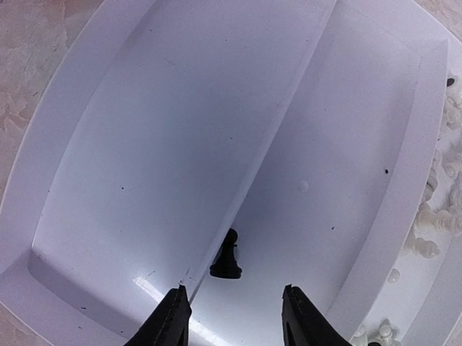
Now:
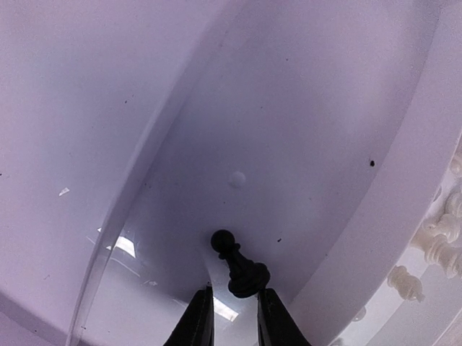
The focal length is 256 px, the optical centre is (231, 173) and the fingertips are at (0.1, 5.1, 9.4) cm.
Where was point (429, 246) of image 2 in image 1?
[436, 221]
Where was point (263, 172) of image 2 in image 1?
[320, 181]
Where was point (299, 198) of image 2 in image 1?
[343, 198]
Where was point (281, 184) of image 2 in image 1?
[331, 189]
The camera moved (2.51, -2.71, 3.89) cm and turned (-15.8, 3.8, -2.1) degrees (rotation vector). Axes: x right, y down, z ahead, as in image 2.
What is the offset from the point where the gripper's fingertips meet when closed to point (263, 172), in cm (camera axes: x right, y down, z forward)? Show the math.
Same point in image 1: (320, 181)
Lens distortion: small
With the camera's turn undone = (320, 181) rotated by (15.8, -3.8, 2.1) degrees = (304, 113)
Disparity in y = 113 - 172 = -59 px
Pixels from centre = 113 - 173 = -60 px
Depth = (focal length * move down - pixels from centre * move ahead) / disparity = (256 * (-2.71) - (-60) * 3.89) / (-59) = (-693.76 - (-233.4)) / (-59) = -460.36 / (-59) = 7.8 cm
Right of the camera = (x - centre x) * depth / focal length = (263 - 231) * 7.8 / 256 = 1.0 cm
Down from the camera = (y - centre y) * depth / focal length = (172 - 173) * 7.8 / 256 = 0.0 cm
From the fingertips = (right, down, depth) - fingertips = (1.0, 0.0, 7.8) - (0.1, 5.1, 9.4) = (0.9, -5.1, -1.6) cm
Between the fingers? no
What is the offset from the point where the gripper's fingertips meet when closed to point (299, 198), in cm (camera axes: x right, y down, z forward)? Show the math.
Same point in image 1: (343, 198)
Lens distortion: small
With the camera's turn undone = (343, 198) rotated by (15.8, -3.8, 2.1) degrees = (324, 131)
Disparity in y = 131 - 198 = -67 px
Pixels from centre = 131 - 173 = -42 px
Depth = (focal length * move down - pixels from centre * move ahead) / disparity = (256 * (-2.71) - (-42) * 3.89) / (-67) = (-693.76 - (-163.38)) / (-67) = -530.38 / (-67) = 7.9 cm
Right of the camera = (x - centre x) * depth / focal length = (299 - 231) * 7.9 / 256 = 2.1 cm
Down from the camera = (y - centre y) * depth / focal length = (198 - 173) * 7.9 / 256 = 0.8 cm
From the fingertips = (right, down, depth) - fingertips = (2.1, 0.8, 7.9) - (0.1, 5.1, 9.4) = (2.0, -4.3, -1.5) cm
Between the fingers? no
